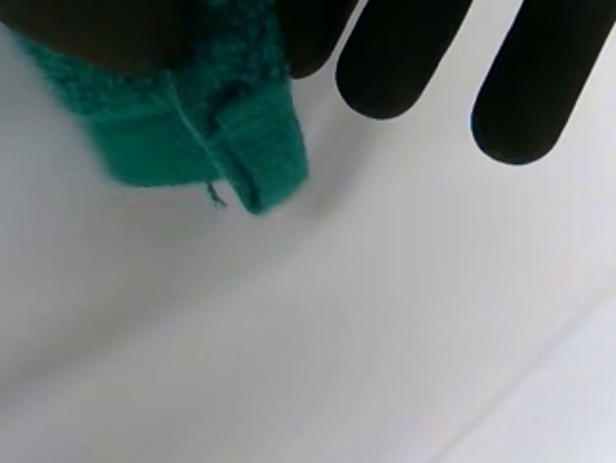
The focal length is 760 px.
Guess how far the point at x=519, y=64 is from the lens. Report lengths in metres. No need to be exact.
0.12 meters
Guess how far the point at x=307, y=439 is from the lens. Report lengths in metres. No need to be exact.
0.19 meters
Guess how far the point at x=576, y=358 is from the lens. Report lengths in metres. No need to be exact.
0.23 meters
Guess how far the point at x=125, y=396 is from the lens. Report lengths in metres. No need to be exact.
0.17 meters
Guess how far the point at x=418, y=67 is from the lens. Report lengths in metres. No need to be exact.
0.13 meters
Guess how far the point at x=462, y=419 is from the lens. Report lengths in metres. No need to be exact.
0.21 meters
